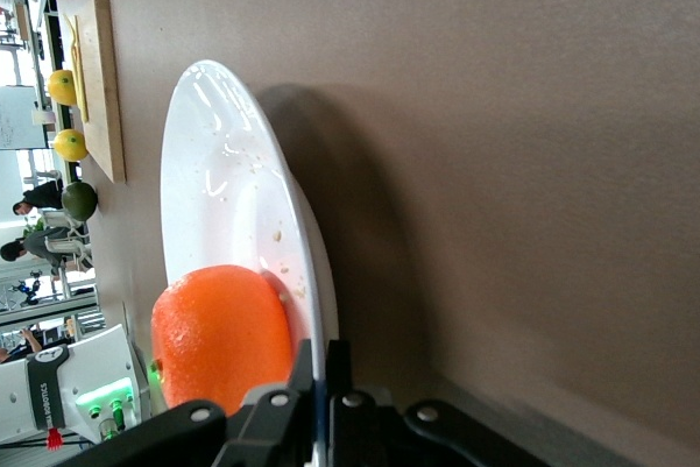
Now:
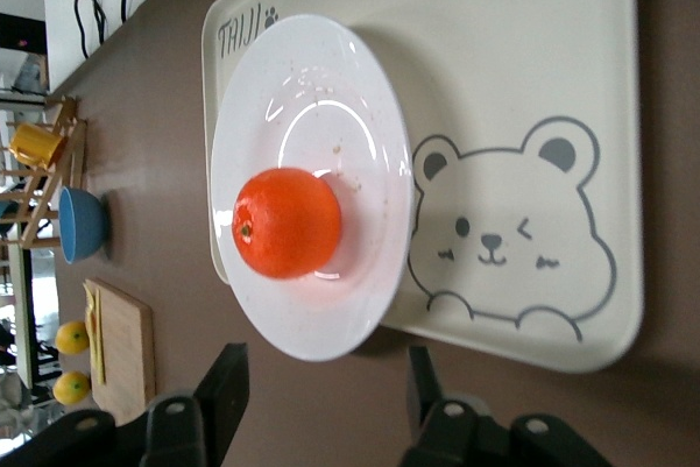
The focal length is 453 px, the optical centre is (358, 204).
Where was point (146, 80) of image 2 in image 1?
out of view
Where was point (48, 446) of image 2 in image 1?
on the gripper
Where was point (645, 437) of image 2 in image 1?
out of view
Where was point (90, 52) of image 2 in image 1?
out of view
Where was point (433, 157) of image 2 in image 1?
out of view
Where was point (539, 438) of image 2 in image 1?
on the gripper
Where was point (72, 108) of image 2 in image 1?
out of view
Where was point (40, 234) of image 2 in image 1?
out of view
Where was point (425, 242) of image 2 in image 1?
out of view
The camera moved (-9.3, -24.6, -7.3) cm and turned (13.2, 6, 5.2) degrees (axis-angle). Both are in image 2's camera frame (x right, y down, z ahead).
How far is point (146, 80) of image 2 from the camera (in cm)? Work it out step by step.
Match in image 1: out of view, so can't triangulate
Depth ≈ 60.7 cm
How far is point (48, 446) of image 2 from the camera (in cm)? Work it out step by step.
Match in image 1: it moves with the camera, so can't triangulate
Depth ≈ 9.8 cm
